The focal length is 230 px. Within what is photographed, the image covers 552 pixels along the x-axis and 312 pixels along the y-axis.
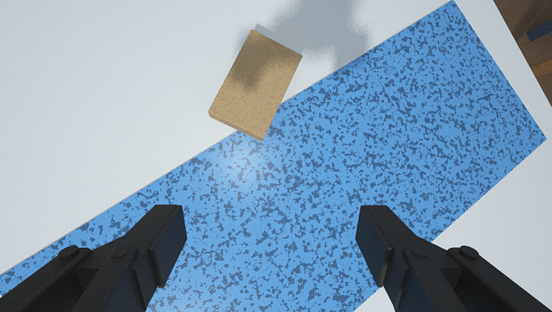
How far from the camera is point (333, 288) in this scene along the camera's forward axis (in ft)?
0.81

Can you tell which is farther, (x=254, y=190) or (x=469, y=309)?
(x=254, y=190)

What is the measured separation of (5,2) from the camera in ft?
0.75

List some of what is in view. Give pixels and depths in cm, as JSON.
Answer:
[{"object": "box", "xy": [255, 86], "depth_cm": 23.7}]

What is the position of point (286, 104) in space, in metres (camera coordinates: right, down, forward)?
(0.012, -0.058, 0.261)

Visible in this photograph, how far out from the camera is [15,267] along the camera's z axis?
204mm

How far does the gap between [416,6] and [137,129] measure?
0.38 metres

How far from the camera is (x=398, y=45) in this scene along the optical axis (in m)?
0.29

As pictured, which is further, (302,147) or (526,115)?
(526,115)

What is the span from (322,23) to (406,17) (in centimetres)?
11.7

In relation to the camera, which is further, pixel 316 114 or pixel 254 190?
pixel 316 114

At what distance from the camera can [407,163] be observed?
277 millimetres

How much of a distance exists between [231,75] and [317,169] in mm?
135

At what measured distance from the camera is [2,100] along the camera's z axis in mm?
219

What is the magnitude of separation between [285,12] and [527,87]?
0.35m

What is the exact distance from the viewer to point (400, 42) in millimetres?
295

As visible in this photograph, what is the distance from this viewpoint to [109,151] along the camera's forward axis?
0.751ft

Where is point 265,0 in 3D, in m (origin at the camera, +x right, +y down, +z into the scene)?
(-0.013, -0.182, 0.274)
